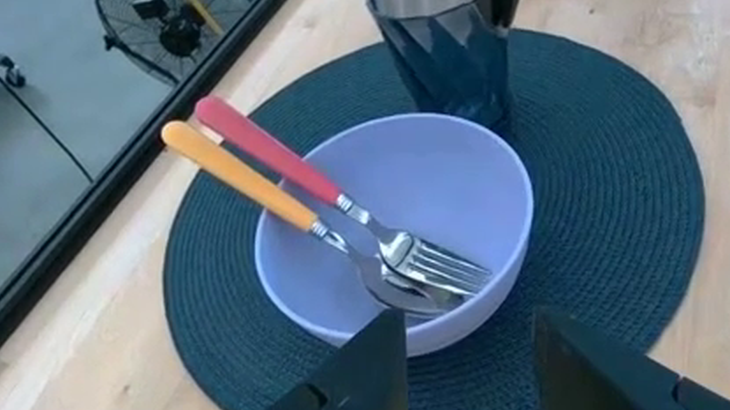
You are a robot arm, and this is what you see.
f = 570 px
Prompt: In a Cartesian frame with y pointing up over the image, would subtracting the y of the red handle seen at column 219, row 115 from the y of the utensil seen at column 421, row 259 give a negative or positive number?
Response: Negative

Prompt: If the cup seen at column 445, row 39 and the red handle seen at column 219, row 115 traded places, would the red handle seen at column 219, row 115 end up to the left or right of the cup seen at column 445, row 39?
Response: Right

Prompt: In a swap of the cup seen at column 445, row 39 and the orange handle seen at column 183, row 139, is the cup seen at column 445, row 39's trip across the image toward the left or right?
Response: Left

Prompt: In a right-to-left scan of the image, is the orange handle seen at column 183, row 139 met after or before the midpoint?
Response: After

